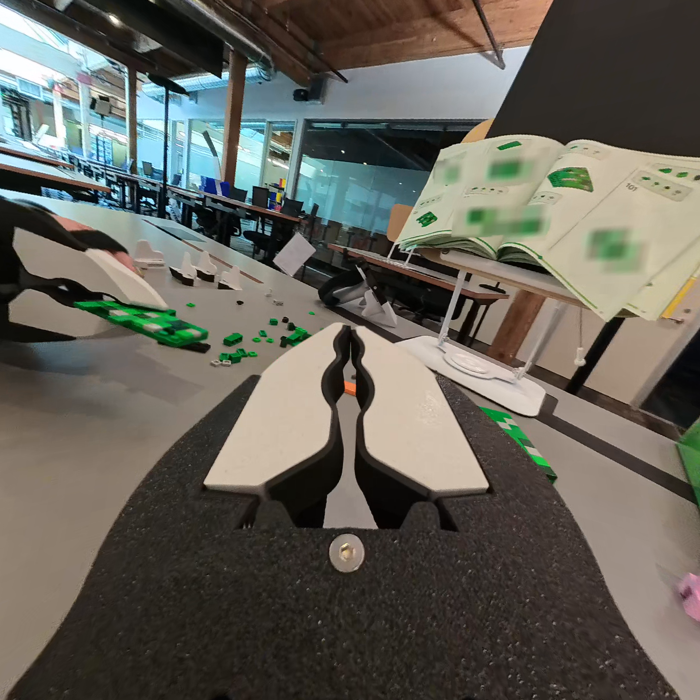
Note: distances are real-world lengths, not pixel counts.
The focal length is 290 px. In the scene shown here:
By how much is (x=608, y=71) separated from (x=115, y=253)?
61.1 centimetres

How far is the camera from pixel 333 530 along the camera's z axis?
52 mm

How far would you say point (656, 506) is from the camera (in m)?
0.274

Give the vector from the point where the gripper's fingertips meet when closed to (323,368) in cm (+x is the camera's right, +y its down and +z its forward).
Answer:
(-0.9, 1.6, -4.5)

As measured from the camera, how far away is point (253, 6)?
379.1cm

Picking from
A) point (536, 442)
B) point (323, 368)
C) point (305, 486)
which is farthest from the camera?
point (536, 442)

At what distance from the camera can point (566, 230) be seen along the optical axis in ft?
1.117

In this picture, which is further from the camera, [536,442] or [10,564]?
[536,442]

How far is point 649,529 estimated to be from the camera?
243 mm

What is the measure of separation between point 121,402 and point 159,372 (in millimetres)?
49

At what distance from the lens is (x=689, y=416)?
9.082 feet

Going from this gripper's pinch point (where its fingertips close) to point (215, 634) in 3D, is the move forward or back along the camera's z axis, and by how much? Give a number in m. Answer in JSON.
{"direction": "back", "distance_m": 0.103}

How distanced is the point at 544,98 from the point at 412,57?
481.2 cm

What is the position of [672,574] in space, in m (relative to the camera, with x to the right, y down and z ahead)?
(0.226, 0.157, 0.206)

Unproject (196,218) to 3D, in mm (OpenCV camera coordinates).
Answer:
(-2127, -1819, 4075)

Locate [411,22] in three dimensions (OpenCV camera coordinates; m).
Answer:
(0.774, -4.098, 3.678)

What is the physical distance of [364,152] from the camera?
4688 mm

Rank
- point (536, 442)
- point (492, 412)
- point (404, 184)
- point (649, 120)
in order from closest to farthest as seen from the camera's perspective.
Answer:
1. point (492, 412)
2. point (536, 442)
3. point (649, 120)
4. point (404, 184)

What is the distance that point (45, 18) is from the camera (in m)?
4.345

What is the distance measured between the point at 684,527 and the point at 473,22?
16.355 ft

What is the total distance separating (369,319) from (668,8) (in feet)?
1.826

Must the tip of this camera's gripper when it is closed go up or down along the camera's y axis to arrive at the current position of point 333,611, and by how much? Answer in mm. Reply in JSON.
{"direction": "down", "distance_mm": 48}

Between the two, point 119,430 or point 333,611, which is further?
point 119,430

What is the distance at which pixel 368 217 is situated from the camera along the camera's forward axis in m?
4.841

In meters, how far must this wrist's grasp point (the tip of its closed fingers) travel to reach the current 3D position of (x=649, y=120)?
0.491

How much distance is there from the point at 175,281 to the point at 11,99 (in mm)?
7204
